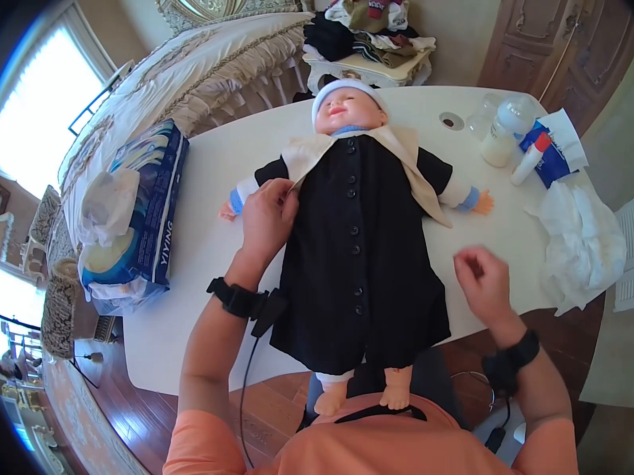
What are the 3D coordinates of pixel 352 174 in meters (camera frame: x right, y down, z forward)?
(0.043, -0.077, 0.288)

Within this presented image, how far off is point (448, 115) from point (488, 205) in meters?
0.24

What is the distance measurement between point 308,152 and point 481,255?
0.859 ft

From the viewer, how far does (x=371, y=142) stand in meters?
0.31

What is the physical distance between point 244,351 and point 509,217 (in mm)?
485

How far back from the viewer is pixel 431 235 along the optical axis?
13.54 inches

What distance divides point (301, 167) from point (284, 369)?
0.958ft

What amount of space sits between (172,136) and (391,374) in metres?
0.60

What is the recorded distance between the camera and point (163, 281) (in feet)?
1.19

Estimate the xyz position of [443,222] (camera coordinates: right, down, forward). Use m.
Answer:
(0.198, -0.024, 0.346)

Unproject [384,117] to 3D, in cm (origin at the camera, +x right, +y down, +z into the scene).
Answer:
(10.6, -20.0, 35.6)

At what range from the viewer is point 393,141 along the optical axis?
0.31 m

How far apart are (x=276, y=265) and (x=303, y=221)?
0.09 meters

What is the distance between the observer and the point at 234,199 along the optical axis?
0.39 metres

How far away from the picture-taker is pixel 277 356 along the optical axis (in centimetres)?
31.8

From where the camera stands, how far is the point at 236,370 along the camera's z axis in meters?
0.32

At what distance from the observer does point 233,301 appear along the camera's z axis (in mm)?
268

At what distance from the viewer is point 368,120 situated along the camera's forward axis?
1.073 feet
